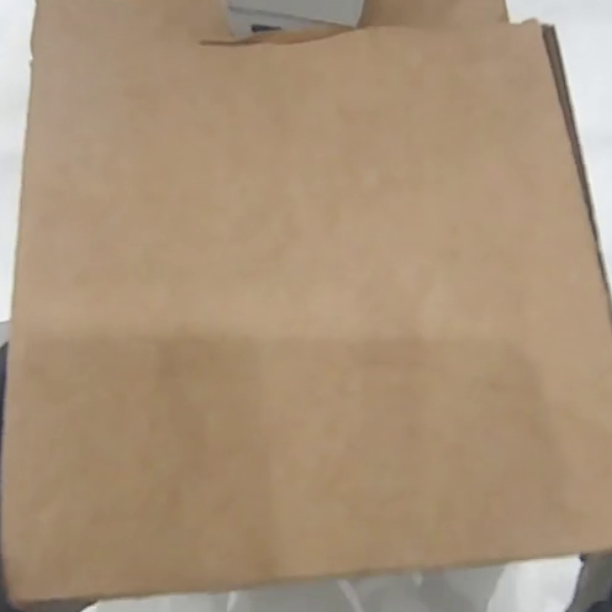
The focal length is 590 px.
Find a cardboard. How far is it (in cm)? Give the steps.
Position in the image: (312, 328)
Opposite edges: (14, 301), (598, 253)
Apparent size = √((598 - 14)² + (301 - 253)²) = 586 px
True size ≈ 7.8 cm
Distance = focal length · true size / apparent size = 590 · 7.8 / 586 = 7.9 cm
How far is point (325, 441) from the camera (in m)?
0.070
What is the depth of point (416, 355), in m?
0.073
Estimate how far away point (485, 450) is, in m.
0.070
